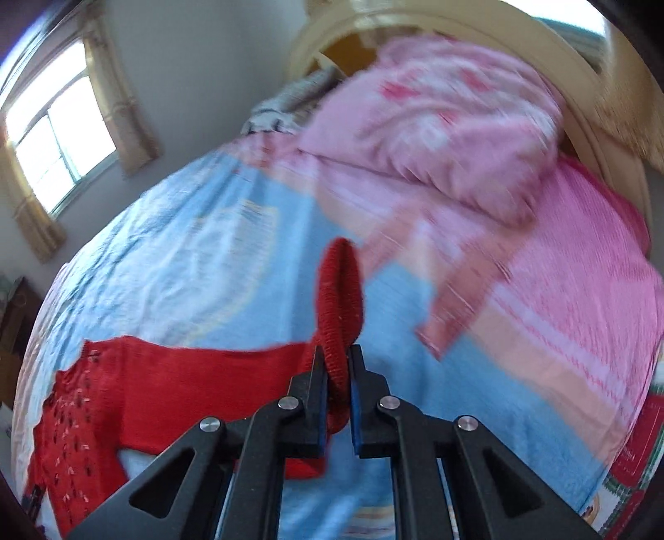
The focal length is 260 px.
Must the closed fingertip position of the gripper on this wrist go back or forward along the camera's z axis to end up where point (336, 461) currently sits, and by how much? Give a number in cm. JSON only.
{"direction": "forward", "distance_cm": 2.3}

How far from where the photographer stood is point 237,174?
23.82 inches

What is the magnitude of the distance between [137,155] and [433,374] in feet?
7.027

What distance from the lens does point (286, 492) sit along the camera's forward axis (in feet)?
0.465

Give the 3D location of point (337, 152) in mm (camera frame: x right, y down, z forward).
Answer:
(7, -267, 461)

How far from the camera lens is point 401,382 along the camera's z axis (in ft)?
0.588

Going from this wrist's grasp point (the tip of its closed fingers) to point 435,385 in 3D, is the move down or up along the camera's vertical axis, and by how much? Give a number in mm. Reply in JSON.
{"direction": "down", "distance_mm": 38}

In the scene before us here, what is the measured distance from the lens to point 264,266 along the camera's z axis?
0.308 meters

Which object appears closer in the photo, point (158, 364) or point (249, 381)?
point (249, 381)

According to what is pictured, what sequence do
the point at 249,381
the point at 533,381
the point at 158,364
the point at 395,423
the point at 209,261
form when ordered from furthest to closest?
the point at 209,261, the point at 158,364, the point at 249,381, the point at 533,381, the point at 395,423

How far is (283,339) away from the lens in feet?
0.744

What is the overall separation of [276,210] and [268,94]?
1.776 metres

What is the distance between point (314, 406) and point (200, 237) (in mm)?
436

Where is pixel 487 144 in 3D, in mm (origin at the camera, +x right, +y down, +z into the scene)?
(199, -184, 251)

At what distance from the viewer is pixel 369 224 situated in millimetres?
318

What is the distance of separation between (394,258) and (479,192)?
14.7 cm

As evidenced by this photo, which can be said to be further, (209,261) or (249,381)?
(209,261)

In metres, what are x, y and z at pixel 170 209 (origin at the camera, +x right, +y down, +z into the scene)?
(-0.467, -0.217, 0.595)

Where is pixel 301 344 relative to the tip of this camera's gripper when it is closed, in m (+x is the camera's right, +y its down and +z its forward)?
(-0.029, 0.014, 0.084)

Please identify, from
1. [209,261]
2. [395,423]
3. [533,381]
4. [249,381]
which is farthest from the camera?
[209,261]

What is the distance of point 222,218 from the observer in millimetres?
437

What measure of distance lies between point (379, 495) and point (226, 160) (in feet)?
3.124

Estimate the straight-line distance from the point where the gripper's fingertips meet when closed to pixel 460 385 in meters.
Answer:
0.109

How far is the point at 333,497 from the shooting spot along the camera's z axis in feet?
0.441

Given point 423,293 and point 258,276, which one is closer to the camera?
point 423,293

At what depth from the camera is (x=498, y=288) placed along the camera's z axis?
21.1 cm

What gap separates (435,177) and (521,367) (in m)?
0.264
